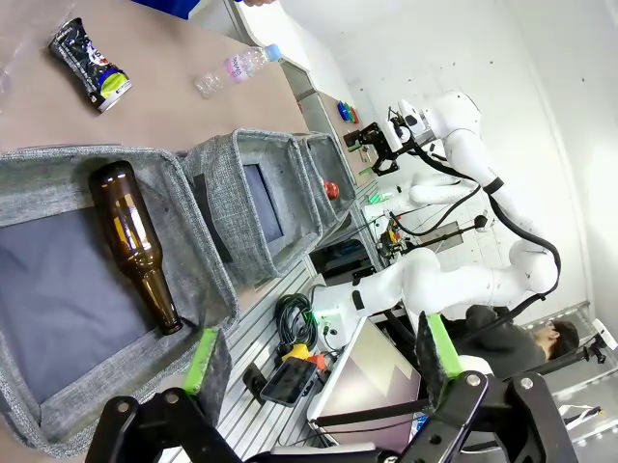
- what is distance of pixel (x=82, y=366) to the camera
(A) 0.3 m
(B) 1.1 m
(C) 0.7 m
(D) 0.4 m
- (A) 0.3 m
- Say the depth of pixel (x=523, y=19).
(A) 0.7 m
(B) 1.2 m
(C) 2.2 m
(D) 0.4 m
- (C) 2.2 m
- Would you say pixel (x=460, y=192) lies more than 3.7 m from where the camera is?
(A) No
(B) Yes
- (A) No
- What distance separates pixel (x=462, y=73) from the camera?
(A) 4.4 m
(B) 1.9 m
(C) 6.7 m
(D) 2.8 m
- (D) 2.8 m
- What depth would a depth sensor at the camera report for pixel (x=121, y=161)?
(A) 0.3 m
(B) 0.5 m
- (A) 0.3 m
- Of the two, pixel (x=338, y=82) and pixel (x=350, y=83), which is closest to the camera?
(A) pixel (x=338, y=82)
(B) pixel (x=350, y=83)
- (A) pixel (x=338, y=82)
